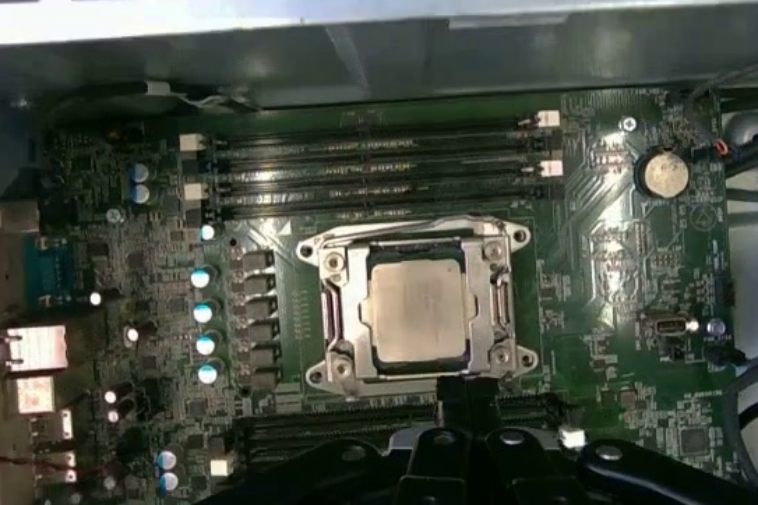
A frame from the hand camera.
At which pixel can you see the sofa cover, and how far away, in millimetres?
No sofa cover in this image
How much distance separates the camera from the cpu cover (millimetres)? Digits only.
240
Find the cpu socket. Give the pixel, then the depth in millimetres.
[415, 302], 237 mm
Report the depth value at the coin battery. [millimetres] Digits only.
243
